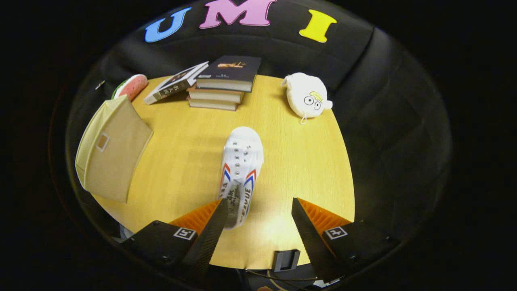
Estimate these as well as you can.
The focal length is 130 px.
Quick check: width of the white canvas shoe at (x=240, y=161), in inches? 2.6 inches.
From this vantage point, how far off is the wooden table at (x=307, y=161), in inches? 12.8 inches.
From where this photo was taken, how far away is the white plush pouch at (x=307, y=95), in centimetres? 34.7 centimetres.
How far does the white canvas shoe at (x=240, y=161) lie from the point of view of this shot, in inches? 10.0 inches.
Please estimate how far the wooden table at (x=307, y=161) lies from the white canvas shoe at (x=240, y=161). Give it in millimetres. 172 millimetres.
